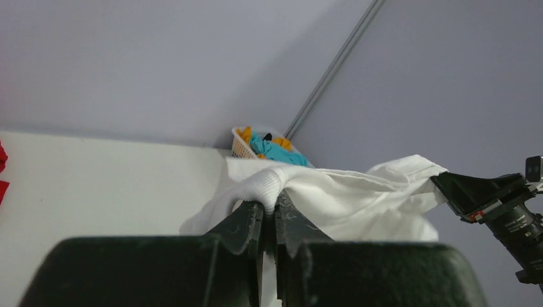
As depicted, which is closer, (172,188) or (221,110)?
(172,188)

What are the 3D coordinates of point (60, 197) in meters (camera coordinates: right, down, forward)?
(-0.418, 0.080, 0.536)

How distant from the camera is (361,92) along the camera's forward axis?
3.177ft

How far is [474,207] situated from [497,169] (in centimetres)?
41.2

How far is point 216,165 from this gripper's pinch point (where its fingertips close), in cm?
77.7

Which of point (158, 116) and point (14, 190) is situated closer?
point (14, 190)

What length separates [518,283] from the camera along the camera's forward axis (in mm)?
676

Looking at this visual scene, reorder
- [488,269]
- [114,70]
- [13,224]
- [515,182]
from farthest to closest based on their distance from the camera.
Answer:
[488,269] > [114,70] > [13,224] > [515,182]

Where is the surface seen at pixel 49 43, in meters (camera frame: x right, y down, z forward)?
(-0.444, -0.226, 0.541)

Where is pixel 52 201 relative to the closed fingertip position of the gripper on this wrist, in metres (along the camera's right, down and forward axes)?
(-0.420, 0.067, 0.372)

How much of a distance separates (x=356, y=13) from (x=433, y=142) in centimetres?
49.7

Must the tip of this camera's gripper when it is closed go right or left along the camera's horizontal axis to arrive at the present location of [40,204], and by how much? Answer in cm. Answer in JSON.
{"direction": "left", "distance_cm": 43.0}

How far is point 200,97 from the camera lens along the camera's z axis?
81.8 cm

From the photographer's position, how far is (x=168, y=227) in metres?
0.613

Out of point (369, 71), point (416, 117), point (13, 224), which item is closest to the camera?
point (13, 224)

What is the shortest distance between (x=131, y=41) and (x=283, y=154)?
0.581m

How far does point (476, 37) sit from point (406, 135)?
320mm

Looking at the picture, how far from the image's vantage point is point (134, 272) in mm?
32

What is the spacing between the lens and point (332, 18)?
0.886 meters

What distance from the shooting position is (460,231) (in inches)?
29.83

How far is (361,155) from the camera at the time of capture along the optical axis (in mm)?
961

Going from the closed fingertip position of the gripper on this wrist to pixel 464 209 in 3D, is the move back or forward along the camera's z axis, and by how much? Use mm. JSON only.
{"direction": "forward", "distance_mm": 271}

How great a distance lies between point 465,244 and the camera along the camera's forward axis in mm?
751

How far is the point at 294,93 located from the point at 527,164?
72.7 cm

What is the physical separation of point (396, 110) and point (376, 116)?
67 mm

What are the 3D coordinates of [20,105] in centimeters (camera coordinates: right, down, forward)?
(-54.3, -11.0, 58.5)
